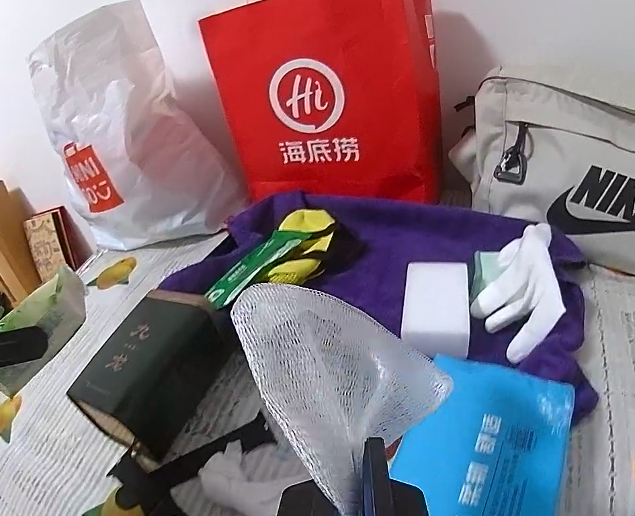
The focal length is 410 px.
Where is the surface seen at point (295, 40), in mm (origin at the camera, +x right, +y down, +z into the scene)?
(-26, -227, 386)

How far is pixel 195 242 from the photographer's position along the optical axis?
0.535m

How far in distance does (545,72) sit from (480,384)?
13.02 inches

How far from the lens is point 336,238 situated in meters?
0.415

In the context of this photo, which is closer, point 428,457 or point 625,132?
point 428,457

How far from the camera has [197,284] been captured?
1.303 ft

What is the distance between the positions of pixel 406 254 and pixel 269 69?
0.814ft

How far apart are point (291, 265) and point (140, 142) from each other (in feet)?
0.793

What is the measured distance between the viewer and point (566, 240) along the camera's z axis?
33.8 cm

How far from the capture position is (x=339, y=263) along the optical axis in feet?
1.323

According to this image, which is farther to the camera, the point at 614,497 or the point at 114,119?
the point at 114,119

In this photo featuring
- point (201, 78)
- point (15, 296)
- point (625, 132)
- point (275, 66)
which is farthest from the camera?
point (15, 296)

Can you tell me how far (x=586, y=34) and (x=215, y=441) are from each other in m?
0.588

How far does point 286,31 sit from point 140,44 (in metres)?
0.175

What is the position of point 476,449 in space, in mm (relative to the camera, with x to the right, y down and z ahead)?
(76, 90, 173)

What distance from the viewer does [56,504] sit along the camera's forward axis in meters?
0.244

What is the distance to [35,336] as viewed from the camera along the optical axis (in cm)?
19.1

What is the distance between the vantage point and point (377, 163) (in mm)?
434

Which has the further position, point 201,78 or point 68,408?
point 201,78

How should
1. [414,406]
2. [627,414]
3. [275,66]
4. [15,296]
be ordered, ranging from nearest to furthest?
1. [414,406]
2. [627,414]
3. [275,66]
4. [15,296]

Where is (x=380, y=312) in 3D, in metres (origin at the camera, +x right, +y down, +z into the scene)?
(0.054, 0.046, 0.348)

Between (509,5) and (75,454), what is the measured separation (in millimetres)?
656

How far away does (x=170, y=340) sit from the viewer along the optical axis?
0.286m
